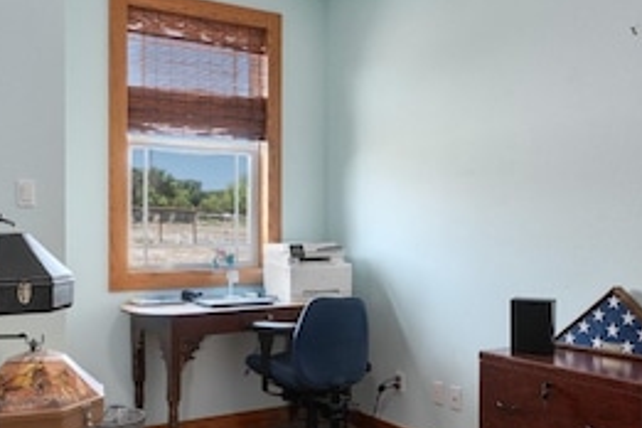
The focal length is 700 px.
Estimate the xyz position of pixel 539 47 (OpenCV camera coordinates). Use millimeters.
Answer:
(999, -752, 3242)

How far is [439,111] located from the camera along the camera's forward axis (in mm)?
3802

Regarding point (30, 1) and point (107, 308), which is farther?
point (107, 308)

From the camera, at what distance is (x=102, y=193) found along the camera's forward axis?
12.8 ft

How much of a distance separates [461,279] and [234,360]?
4.91 ft

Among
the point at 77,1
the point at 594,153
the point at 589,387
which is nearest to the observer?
the point at 589,387

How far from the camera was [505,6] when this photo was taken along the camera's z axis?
11.2 feet

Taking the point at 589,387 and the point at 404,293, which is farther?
the point at 404,293

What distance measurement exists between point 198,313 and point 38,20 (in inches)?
62.0

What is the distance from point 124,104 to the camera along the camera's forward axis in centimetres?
395

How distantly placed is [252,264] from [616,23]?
2501 mm

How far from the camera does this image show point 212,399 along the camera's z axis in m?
4.18

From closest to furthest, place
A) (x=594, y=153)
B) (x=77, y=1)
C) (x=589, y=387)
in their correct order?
(x=589, y=387), (x=594, y=153), (x=77, y=1)

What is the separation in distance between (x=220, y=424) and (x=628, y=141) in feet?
9.05

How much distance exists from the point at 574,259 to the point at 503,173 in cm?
57

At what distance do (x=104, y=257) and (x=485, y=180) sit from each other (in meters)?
2.10

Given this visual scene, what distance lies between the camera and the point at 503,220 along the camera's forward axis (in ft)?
11.2

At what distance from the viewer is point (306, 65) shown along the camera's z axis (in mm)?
4626

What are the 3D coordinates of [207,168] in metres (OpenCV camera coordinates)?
(-0.70, -0.27, 4.34)

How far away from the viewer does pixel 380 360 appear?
4.20 meters

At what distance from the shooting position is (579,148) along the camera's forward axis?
10.1 ft

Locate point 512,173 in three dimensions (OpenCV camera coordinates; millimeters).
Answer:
(918, -189, 3375)

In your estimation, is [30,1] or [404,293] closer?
[30,1]
